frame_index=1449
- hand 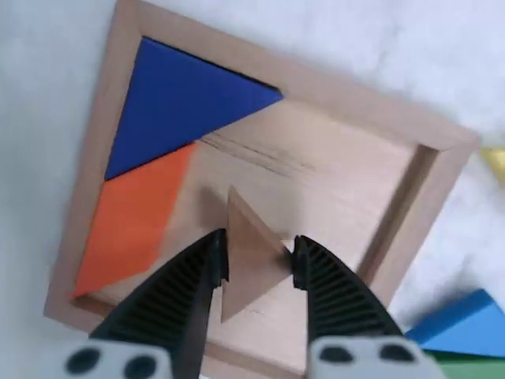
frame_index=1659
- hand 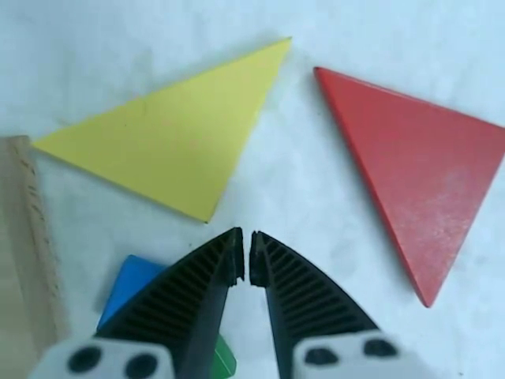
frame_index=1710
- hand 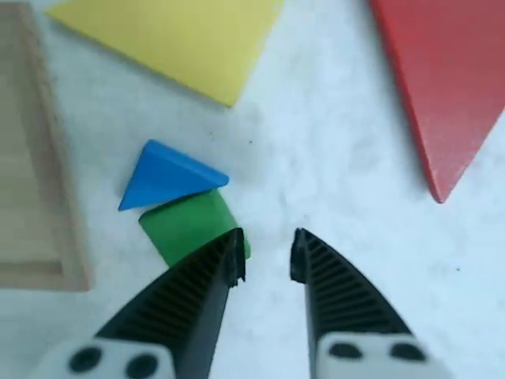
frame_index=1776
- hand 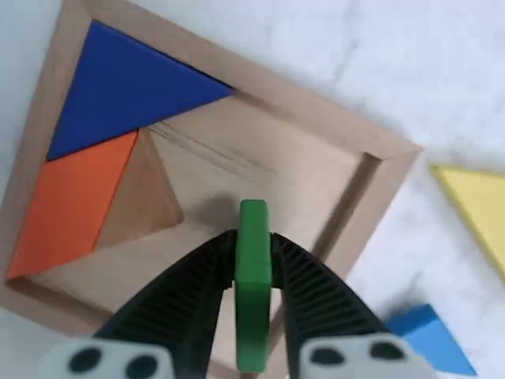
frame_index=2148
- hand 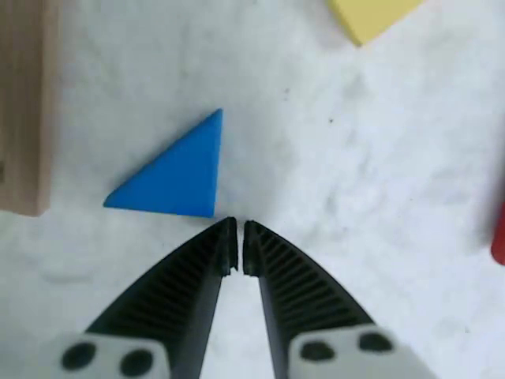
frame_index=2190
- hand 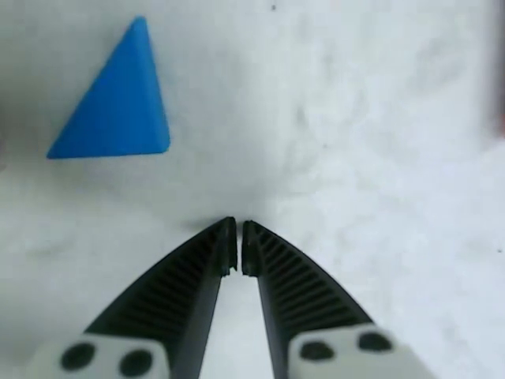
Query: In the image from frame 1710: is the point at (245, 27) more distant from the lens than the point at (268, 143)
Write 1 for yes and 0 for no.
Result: 0
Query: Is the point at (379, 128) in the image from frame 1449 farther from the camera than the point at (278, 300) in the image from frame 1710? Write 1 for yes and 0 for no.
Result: 0
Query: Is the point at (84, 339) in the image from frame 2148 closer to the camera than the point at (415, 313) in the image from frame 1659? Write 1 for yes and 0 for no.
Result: 1
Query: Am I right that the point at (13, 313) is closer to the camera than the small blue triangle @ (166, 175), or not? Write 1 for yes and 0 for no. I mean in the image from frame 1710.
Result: 0
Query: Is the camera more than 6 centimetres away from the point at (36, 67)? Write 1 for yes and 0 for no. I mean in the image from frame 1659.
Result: 1
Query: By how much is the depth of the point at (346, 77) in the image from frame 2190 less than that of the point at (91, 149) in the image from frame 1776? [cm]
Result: 3.0 centimetres
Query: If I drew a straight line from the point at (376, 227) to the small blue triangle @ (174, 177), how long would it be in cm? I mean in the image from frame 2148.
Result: 7.2 centimetres
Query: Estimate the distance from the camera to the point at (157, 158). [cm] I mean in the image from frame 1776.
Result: 14.5 centimetres
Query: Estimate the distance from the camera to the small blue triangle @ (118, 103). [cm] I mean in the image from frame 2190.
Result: 11.5 centimetres
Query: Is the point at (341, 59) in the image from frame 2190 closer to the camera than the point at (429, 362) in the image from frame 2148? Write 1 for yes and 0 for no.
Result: 1
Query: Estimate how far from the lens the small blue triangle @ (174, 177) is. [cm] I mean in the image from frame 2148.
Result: 11.7 centimetres
